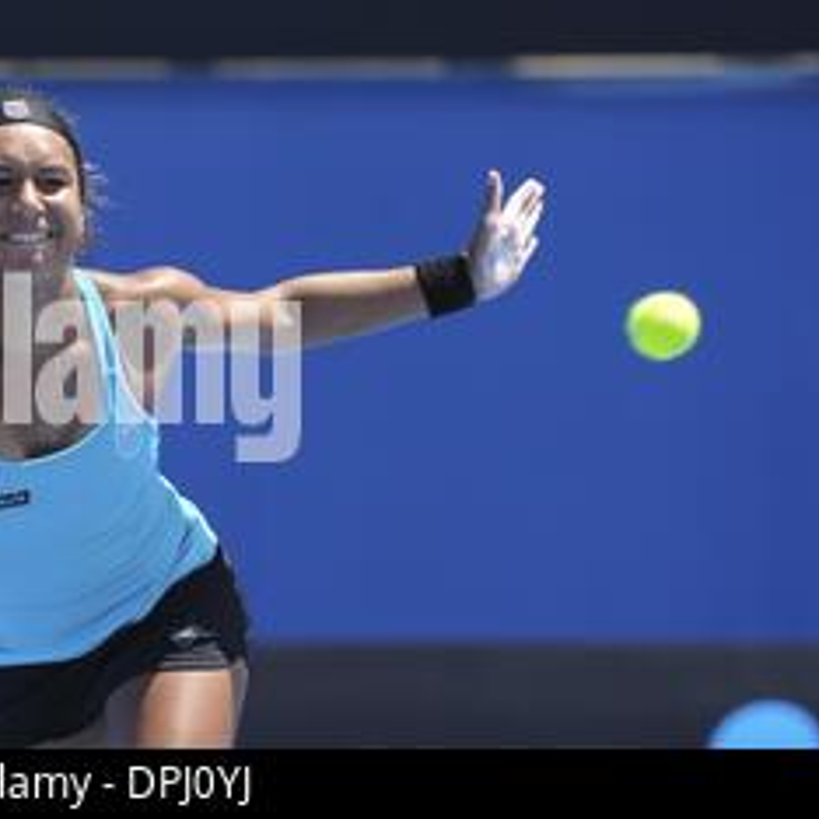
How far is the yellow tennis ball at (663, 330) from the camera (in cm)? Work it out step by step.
Opposite edges: (624, 326), (702, 326)
Physical size ≈ 16.3 cm
Apparent size = 702 - 624 = 78 px
Focal length ≈ 6730 px
Depth = focal length × physical size / apparent size = 6730 × 16.3 / 78 = 1406.4 cm
